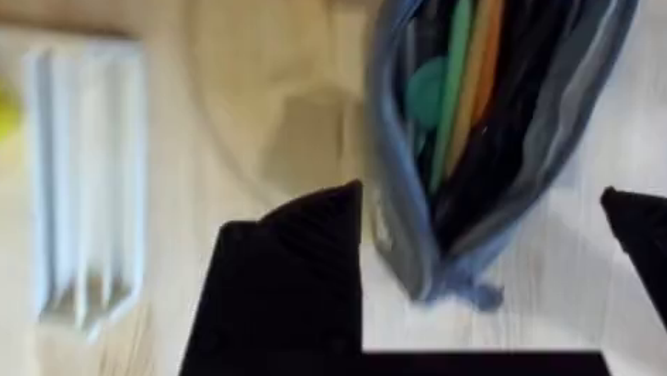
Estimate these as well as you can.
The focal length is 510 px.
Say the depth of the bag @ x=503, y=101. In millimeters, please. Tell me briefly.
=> Measured from the camera, the bag @ x=503, y=101 is 267 millimeters away.
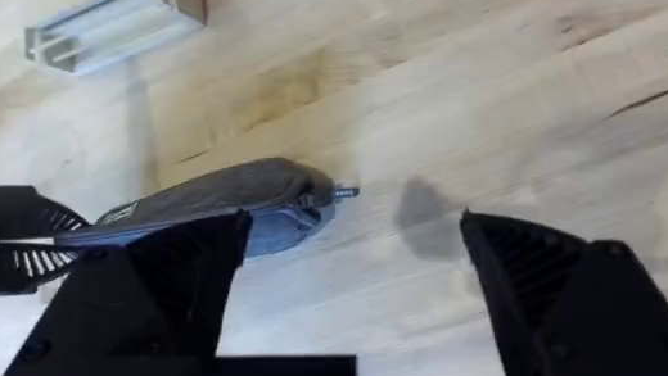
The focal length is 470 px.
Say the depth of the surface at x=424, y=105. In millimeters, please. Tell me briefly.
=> Measured from the camera, the surface at x=424, y=105 is 407 millimeters away.
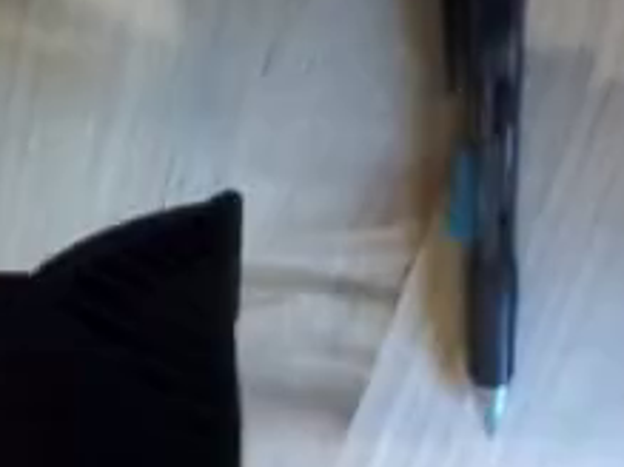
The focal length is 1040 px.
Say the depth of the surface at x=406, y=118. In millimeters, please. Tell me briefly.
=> Measured from the camera, the surface at x=406, y=118 is 229 millimeters away.
